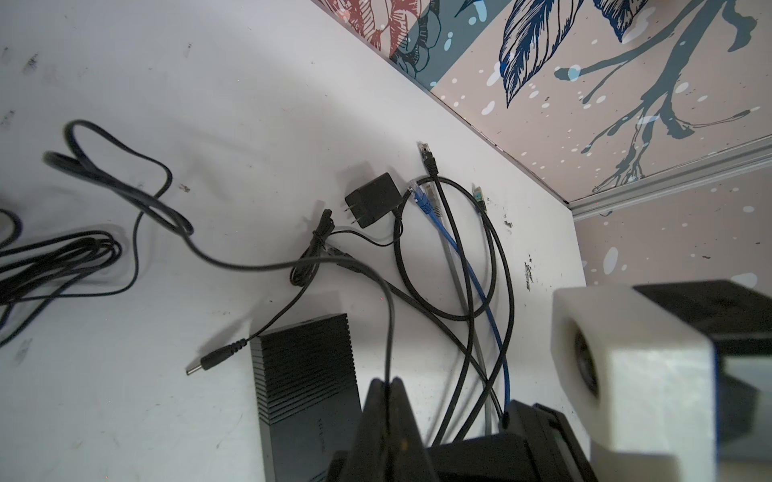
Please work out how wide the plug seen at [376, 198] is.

about 3.4 cm

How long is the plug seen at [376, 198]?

about 5.4 cm

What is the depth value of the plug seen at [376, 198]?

about 26.8 cm

